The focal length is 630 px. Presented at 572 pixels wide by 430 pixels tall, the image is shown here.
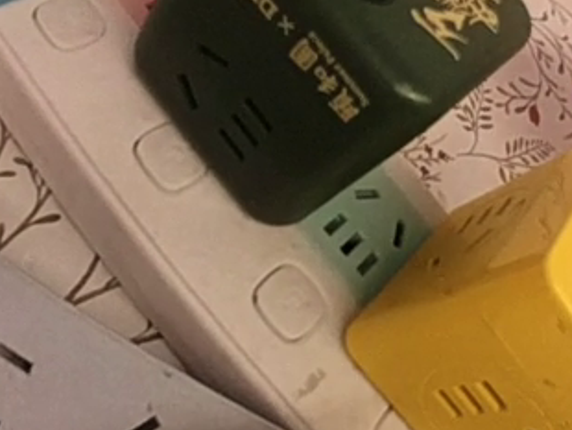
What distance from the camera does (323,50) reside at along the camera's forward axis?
3.88 inches

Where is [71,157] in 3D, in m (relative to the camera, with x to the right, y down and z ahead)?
(-0.046, -0.012, 0.129)

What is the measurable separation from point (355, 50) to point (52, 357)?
7.7 centimetres

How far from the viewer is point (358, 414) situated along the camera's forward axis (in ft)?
0.44

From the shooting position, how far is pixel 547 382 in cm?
10.1

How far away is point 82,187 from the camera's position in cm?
13.3

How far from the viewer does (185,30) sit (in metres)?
0.12

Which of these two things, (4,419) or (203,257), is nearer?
(4,419)

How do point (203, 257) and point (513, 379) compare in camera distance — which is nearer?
point (513, 379)

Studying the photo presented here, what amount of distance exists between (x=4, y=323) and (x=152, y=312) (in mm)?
41

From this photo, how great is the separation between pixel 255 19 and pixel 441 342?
2.68 inches

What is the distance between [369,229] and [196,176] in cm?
4.6

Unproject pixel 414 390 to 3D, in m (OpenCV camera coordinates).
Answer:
(0.027, 0.038, 0.129)

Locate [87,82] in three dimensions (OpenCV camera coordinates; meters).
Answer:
(-0.045, -0.030, 0.135)

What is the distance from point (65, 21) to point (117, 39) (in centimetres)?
1.3

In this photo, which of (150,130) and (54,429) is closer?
(54,429)

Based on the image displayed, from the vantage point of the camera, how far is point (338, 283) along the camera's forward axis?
0.478ft

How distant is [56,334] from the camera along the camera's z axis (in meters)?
0.11

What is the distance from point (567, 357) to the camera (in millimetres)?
95

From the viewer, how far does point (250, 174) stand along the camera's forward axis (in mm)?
128
